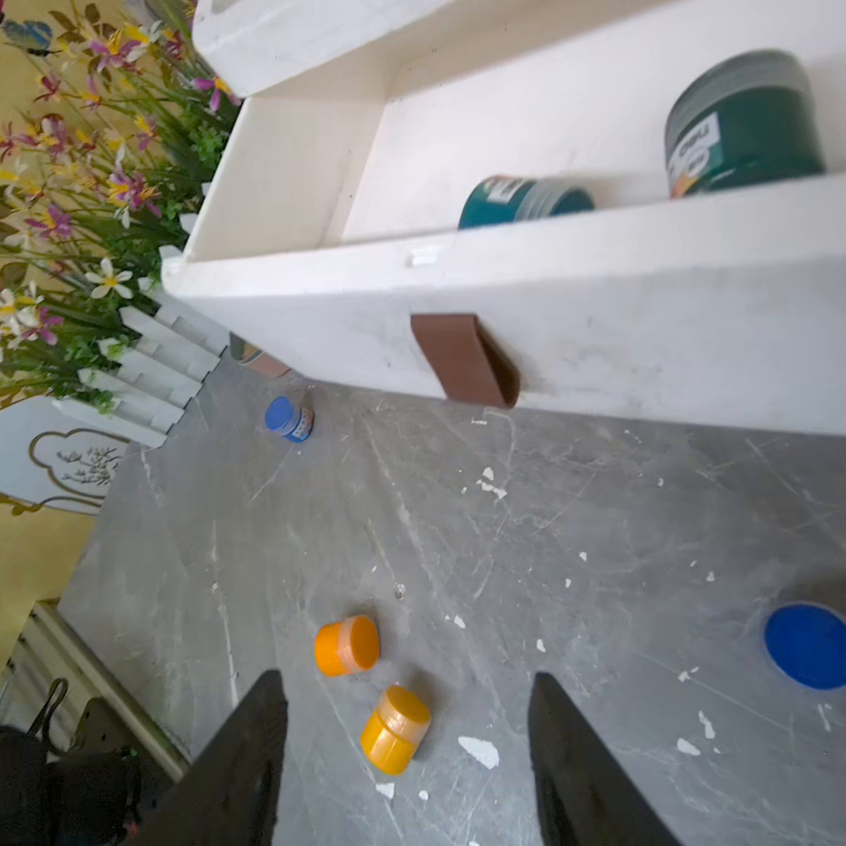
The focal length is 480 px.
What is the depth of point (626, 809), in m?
0.063
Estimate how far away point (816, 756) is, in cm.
21.0
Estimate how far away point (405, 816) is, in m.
0.286
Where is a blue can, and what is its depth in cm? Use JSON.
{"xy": [811, 646], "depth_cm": 19.9}
